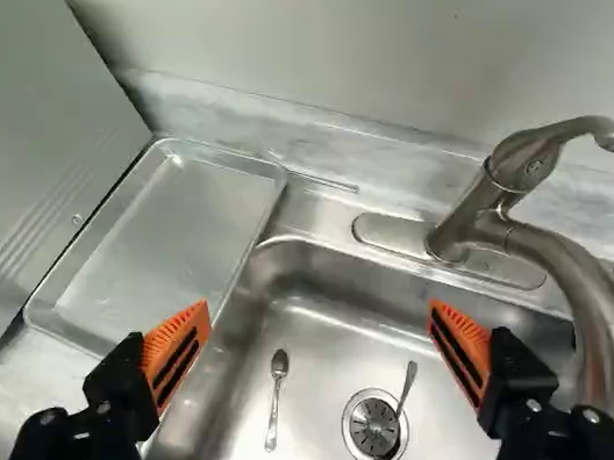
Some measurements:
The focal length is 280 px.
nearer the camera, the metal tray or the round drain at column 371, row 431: The metal tray.
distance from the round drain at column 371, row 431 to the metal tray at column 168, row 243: 44cm.
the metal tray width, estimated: 32cm.
